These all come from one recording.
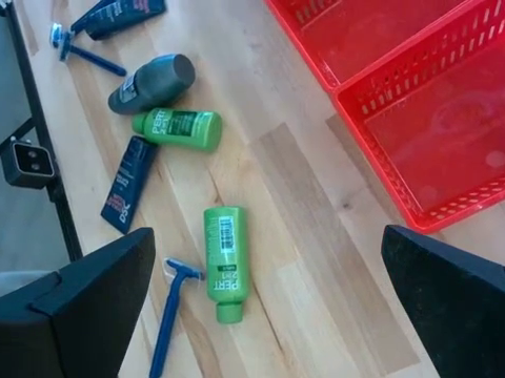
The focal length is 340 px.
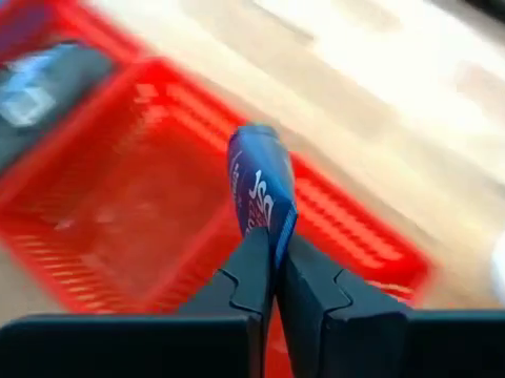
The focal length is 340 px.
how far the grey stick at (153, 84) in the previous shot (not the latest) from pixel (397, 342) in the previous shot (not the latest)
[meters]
0.308
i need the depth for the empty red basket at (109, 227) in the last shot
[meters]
0.252
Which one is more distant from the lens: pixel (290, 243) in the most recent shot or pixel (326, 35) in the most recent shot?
pixel (326, 35) in the most recent shot
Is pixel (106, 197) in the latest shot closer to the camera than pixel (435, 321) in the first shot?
no
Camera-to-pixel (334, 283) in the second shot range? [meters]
0.068
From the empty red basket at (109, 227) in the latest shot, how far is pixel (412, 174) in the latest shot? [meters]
0.237
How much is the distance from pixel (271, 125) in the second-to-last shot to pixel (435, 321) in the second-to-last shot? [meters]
0.254
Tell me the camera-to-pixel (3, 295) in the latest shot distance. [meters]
0.237
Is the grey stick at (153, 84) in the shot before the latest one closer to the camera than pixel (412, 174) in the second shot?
no
